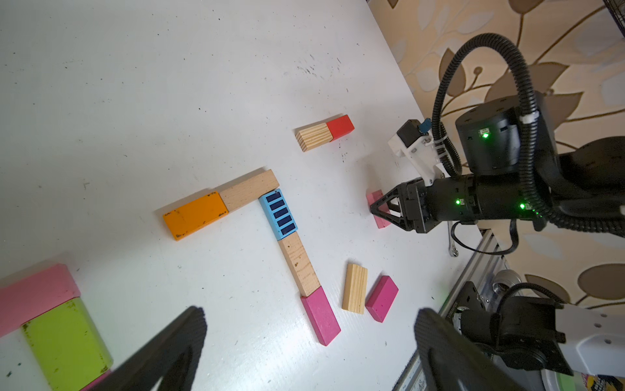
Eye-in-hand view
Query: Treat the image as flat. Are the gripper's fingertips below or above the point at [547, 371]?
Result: Above
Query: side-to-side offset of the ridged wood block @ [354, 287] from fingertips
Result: Right 6.2 cm
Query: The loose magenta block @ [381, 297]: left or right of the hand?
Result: Right
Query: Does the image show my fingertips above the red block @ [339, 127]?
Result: No
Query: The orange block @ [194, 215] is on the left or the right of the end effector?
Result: Left
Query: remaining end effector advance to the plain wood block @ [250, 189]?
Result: 18.3 cm
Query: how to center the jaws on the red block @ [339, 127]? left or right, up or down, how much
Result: Right 4.9 cm, up 1.4 cm
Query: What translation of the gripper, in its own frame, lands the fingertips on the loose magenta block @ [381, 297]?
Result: Right 10.6 cm, down 19.0 cm, forward 16.6 cm
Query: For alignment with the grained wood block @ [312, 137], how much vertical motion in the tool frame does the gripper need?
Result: Up 0.8 cm
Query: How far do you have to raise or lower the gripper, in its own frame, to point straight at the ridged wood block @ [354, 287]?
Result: Down 16.9 cm
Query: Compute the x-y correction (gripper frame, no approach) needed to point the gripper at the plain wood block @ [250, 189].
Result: Left 7.7 cm, down 2.9 cm
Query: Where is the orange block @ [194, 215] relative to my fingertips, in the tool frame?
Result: Left 12.5 cm, down 3.5 cm, forward 13.5 cm
